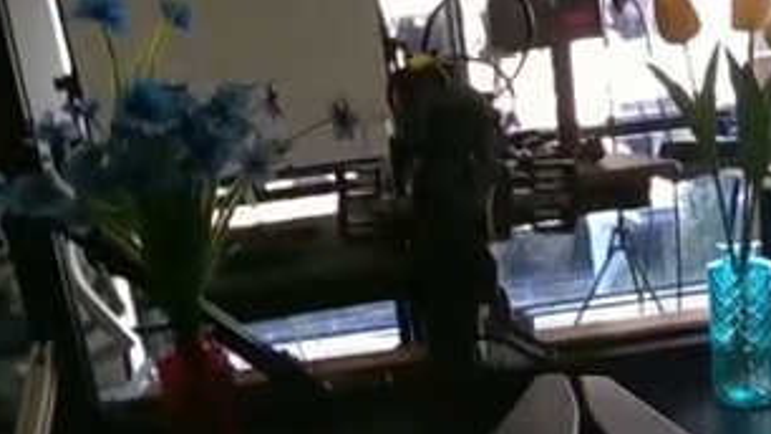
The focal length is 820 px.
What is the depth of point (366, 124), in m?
3.33
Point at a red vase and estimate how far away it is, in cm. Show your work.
Location: (195, 369)
Edges: (169, 433), (241, 420)
Span in the image = √((241 − 169)² + (433 − 420)²) = 73 px
Physical span ≈ 5.2 cm
Distance from the camera = focal length × physical span ÷ span in the image = 820 × 5.2 ÷ 73 = 58.4 cm
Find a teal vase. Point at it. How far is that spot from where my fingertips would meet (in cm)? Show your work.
Where the fingertips would meet: pixel (587, 411), depth ≈ 10.9 cm
Teal vase: pixel (742, 321), depth ≈ 67.3 cm
Forward = object depth − fingertip depth = 67.3 − 10.9 = 56.4 cm
Right of the fingertips ≈ 18.2 cm
Down from the fingertips ≈ 2.3 cm
Distance = √(forward² + right² + down²) = √(56.4² + 18.2² + 2.3²) = 59.3 cm
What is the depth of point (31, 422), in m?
0.69
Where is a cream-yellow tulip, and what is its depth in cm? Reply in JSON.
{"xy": [671, 3], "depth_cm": 60.7}
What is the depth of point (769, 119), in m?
0.63
